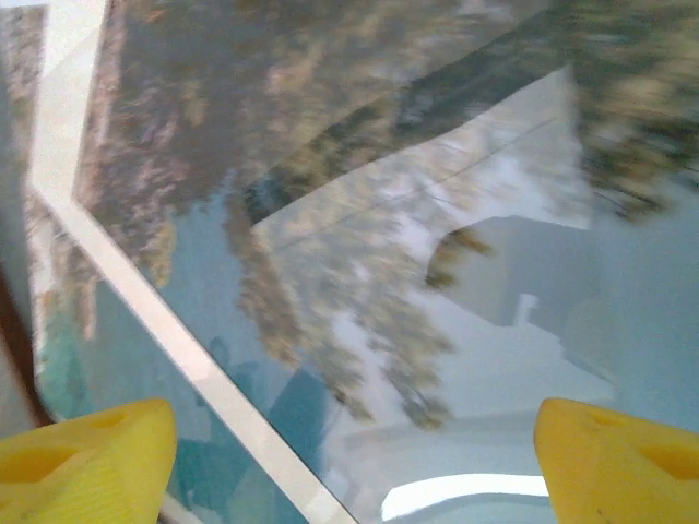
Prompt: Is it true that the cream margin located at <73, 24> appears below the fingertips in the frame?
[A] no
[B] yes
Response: A

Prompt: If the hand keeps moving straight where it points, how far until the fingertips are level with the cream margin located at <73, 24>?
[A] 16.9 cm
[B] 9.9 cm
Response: A

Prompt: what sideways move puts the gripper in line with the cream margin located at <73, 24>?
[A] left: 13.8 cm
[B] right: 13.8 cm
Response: A

